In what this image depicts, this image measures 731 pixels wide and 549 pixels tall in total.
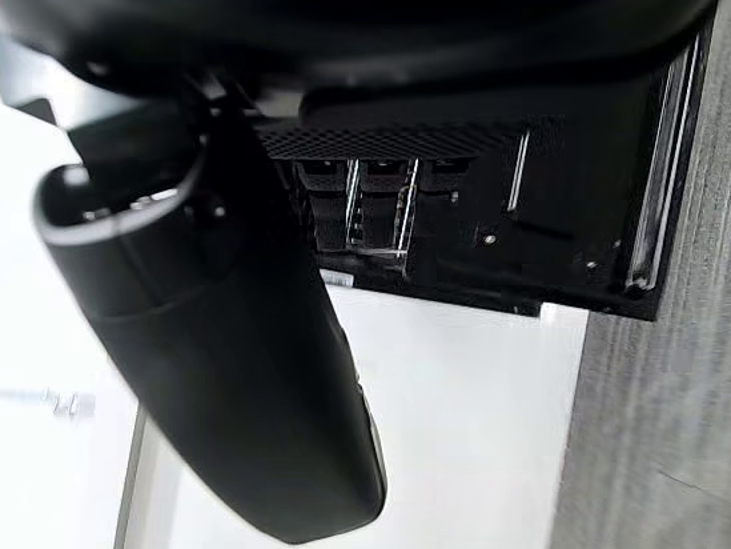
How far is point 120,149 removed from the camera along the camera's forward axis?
0.05m

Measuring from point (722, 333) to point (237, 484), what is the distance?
874 mm

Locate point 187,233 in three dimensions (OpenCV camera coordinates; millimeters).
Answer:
(-21, -5, 47)

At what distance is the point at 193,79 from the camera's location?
4.8cm

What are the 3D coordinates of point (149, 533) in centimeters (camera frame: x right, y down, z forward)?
(-22.8, 27.3, 42.4)

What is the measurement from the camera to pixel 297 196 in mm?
109

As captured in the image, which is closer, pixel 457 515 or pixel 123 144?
pixel 123 144

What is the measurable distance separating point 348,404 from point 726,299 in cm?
86.1

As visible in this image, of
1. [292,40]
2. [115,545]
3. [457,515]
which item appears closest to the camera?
[292,40]

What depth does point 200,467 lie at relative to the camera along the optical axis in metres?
0.07

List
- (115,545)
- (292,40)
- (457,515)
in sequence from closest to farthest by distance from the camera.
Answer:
(292,40) < (115,545) < (457,515)

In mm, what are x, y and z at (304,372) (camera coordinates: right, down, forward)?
(-9, 15, 62)

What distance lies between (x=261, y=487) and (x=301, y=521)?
0.01 m

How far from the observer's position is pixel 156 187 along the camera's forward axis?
5.0 cm

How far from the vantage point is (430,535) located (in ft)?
1.95

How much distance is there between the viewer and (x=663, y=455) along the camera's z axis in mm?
725

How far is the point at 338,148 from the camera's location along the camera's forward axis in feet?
0.26

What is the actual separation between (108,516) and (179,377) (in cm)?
48.9

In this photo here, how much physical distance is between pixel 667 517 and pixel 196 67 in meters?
0.98

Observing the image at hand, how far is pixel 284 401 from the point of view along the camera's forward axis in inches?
2.41

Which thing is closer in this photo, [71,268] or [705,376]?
[71,268]

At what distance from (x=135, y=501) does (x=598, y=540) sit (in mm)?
826
